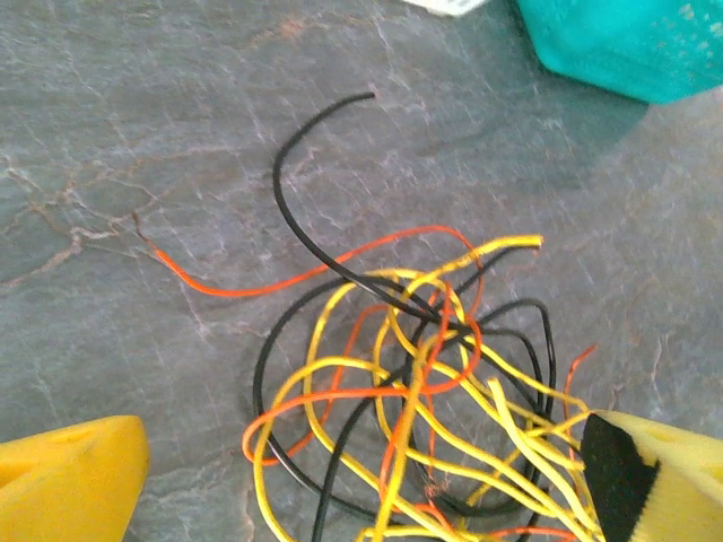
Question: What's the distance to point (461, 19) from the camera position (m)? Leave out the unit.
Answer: 0.311

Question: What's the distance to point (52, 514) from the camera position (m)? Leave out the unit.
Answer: 0.068

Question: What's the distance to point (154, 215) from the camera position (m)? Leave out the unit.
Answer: 0.167

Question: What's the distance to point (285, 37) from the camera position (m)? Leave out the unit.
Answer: 0.226

